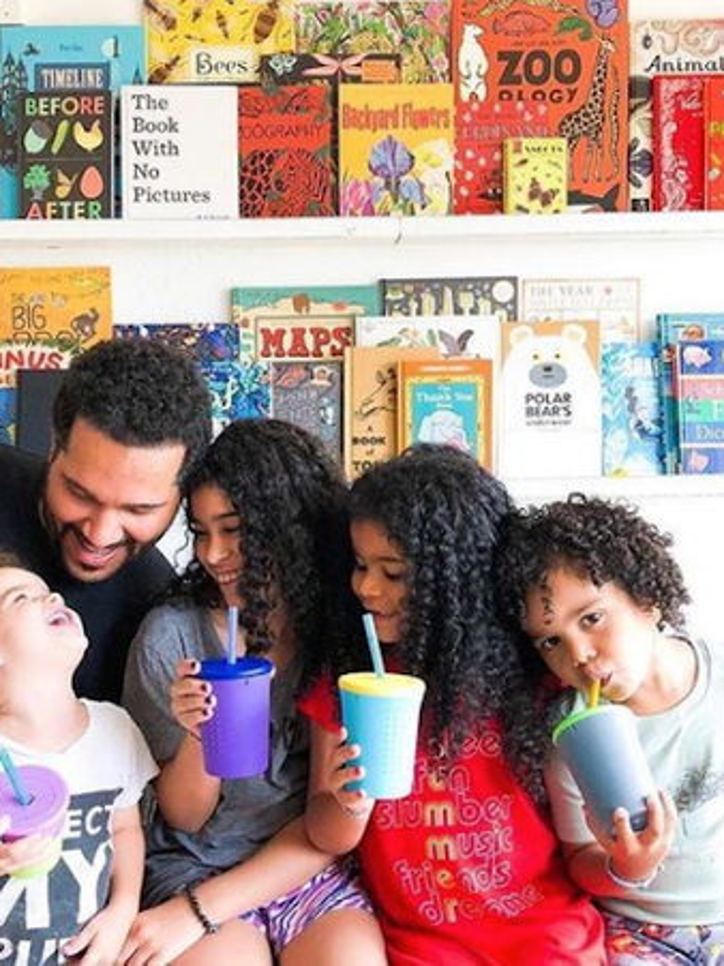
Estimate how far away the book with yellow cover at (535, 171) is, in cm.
242.4
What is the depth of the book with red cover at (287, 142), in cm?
243.4
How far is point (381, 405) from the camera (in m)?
2.48
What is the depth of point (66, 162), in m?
2.41
